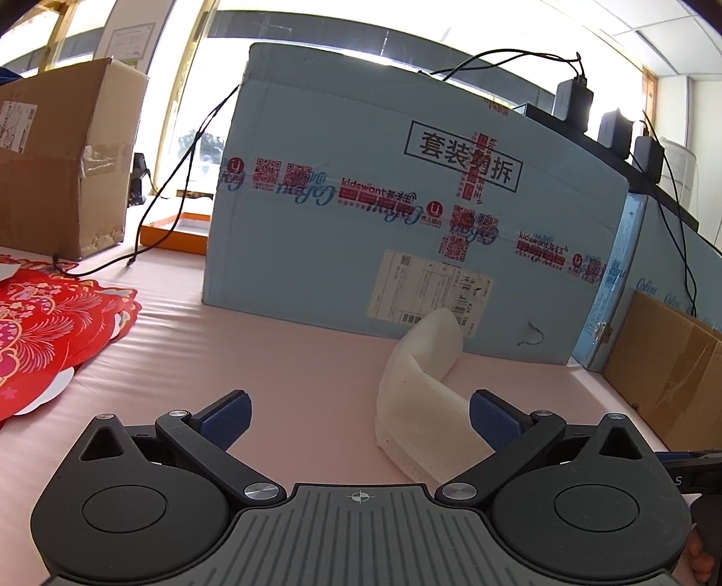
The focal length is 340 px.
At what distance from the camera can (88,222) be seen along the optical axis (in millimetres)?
343

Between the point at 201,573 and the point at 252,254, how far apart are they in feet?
1.01

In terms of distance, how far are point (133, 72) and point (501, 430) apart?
575 millimetres

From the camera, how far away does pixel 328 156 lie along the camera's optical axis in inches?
11.48

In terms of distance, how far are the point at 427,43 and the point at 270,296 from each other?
3724 mm

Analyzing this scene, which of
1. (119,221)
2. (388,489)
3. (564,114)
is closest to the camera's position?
(388,489)

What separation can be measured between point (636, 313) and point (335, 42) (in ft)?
11.81

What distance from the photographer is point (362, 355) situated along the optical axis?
1.037ft

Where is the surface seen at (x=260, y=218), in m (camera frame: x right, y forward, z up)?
(-0.098, 0.304, 0.089)

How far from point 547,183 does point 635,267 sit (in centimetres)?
20.5

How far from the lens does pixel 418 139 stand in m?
0.29

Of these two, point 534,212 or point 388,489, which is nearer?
point 388,489

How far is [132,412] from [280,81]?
0.30 m

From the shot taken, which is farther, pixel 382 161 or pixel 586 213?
pixel 586 213

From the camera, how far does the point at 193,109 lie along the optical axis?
2384 millimetres

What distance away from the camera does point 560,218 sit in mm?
332

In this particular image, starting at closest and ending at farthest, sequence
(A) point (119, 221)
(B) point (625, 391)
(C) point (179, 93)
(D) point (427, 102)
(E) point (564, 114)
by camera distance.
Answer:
(D) point (427, 102) → (E) point (564, 114) → (B) point (625, 391) → (A) point (119, 221) → (C) point (179, 93)

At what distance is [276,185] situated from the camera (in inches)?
11.62

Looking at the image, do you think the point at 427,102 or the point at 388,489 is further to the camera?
the point at 427,102

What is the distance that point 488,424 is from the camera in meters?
0.12

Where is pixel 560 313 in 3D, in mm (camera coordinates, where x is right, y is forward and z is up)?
(252, 376, -3)

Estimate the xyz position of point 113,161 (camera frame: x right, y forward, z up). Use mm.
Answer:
(-362, 353, 218)

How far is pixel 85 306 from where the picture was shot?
9.64 inches
